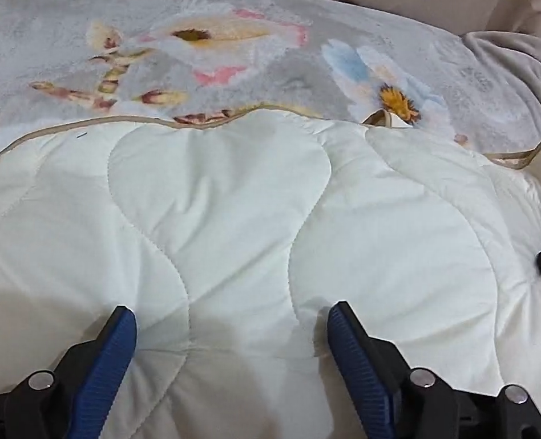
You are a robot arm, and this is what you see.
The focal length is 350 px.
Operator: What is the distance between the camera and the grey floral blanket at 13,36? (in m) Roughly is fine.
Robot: About 0.28 m.
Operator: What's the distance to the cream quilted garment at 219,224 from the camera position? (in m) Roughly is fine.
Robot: About 0.14 m.
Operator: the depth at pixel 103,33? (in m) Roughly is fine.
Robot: About 0.33 m.
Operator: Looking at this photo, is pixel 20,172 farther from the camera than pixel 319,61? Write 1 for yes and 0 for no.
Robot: 0
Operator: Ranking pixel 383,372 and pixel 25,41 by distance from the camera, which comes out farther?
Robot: Pixel 25,41.
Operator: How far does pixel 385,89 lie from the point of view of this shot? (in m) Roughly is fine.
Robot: About 0.35 m.
